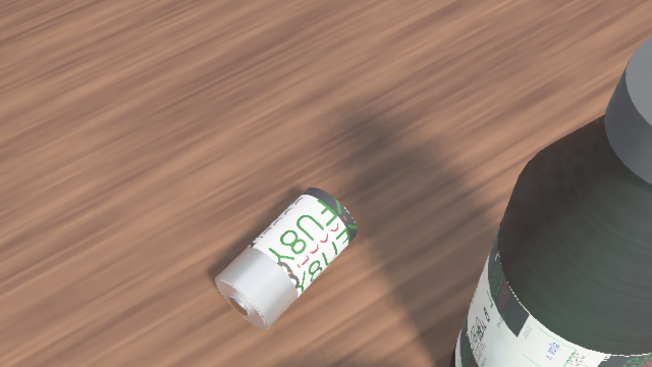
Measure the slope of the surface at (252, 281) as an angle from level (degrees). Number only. 9
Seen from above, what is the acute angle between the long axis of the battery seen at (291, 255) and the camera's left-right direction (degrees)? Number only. 49
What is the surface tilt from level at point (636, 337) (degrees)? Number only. 90
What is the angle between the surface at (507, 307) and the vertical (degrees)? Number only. 0
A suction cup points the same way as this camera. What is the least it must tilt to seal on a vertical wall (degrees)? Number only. 57
